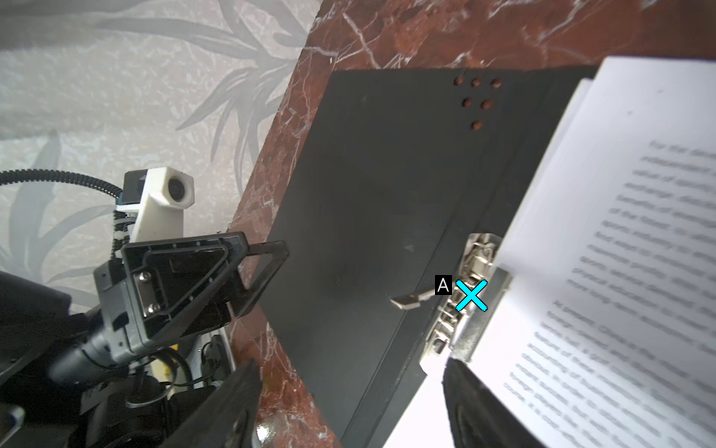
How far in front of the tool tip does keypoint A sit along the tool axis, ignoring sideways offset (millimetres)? 66 millimetres
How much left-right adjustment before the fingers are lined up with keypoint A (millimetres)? right: 82 millimetres
